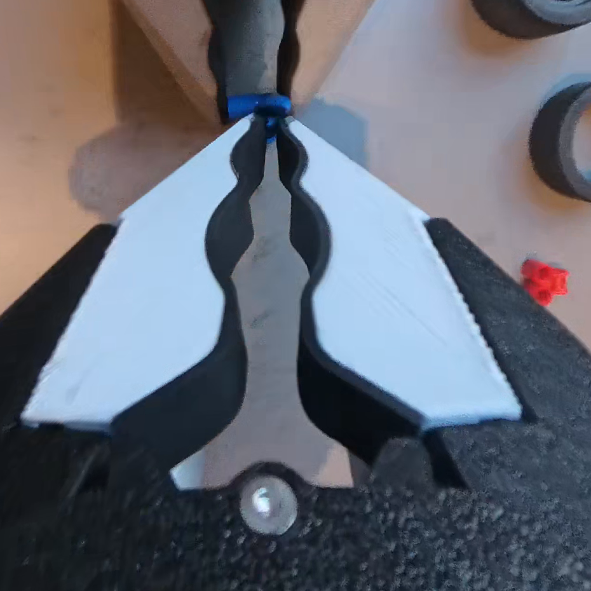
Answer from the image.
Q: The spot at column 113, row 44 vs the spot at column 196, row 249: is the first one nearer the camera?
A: no
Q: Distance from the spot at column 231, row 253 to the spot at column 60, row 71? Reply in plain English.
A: Around 90 mm, point to point.
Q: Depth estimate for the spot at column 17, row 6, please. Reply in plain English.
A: It's 132 mm away.
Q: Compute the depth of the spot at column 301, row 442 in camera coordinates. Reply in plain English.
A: Roughly 198 mm.
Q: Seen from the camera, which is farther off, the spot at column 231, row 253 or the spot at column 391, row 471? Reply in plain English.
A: The spot at column 231, row 253 is further away.
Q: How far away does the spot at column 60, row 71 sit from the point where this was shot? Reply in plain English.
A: 141 mm or so.
